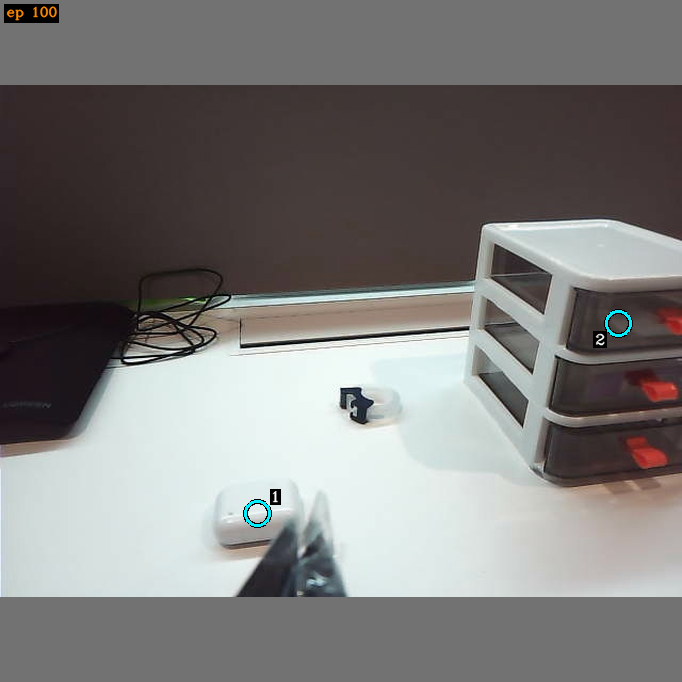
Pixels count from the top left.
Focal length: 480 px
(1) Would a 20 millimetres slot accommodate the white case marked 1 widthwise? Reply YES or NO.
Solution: NO
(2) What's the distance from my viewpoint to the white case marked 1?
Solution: ~307 millimetres
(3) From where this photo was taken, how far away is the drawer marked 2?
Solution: ~310 millimetres
